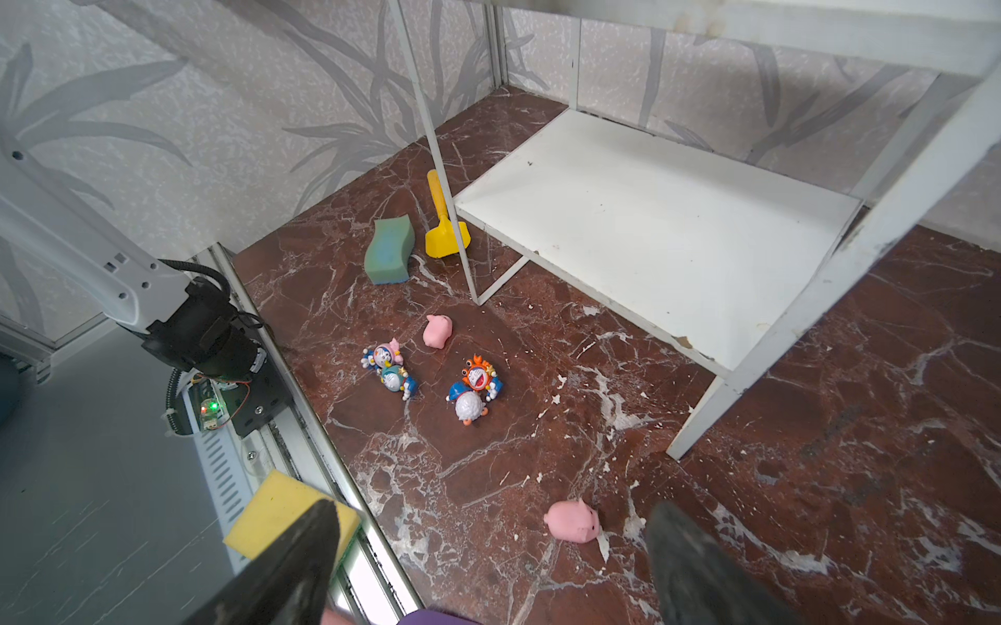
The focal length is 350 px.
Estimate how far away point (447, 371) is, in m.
0.444
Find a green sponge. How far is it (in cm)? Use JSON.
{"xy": [391, 246], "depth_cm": 54.2}
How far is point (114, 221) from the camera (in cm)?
57.1
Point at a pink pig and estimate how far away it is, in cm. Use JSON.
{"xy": [571, 517], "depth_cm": 31.3}
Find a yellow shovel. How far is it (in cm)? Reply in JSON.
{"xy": [439, 239], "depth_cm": 56.6}
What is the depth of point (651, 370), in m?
0.403
